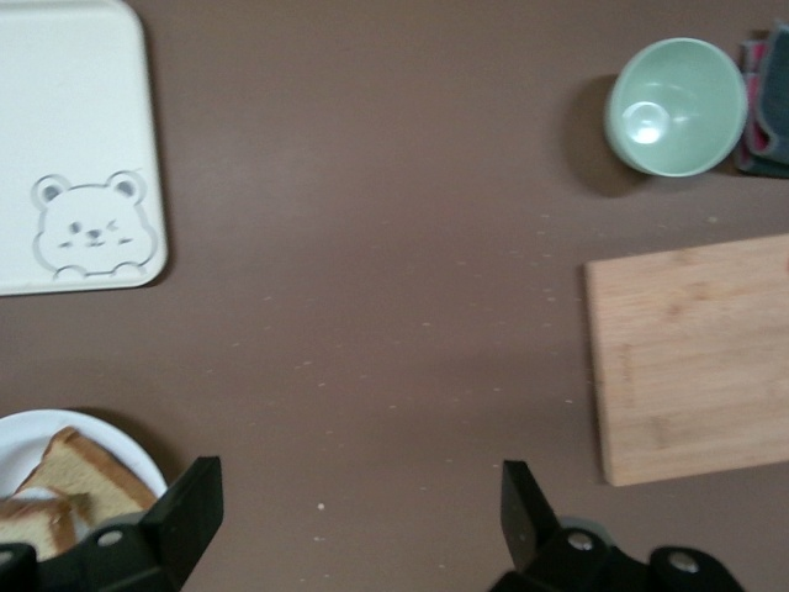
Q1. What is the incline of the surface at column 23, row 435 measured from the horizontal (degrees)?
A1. 24°

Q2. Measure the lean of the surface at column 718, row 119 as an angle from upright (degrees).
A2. 36°

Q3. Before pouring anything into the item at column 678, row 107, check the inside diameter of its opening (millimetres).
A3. 111mm

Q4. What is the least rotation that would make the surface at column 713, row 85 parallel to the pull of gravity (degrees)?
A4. 37°

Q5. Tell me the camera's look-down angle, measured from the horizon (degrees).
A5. 85°

